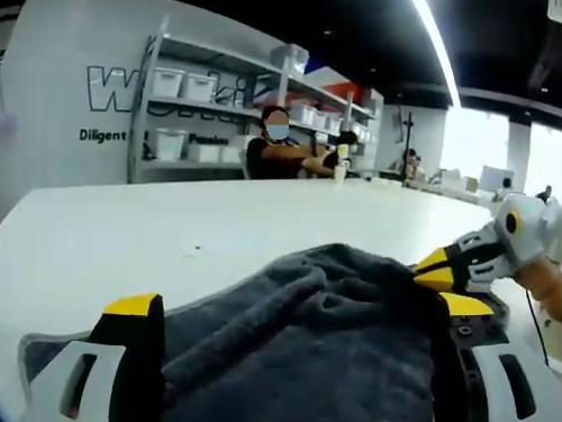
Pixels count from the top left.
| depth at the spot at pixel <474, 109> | 418.9 cm. |
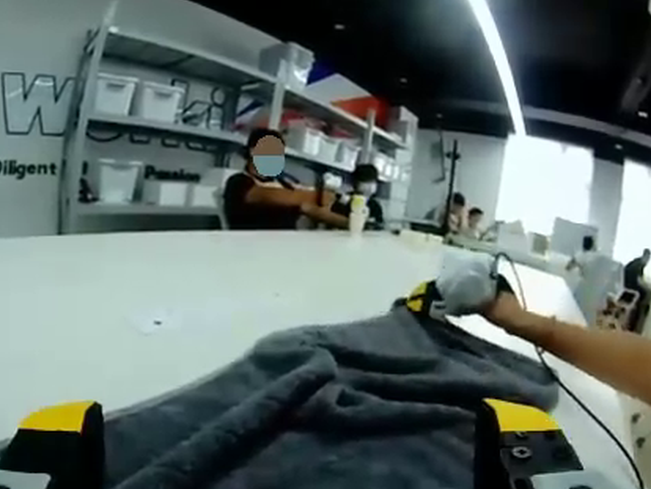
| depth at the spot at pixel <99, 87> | 145.5 cm. |
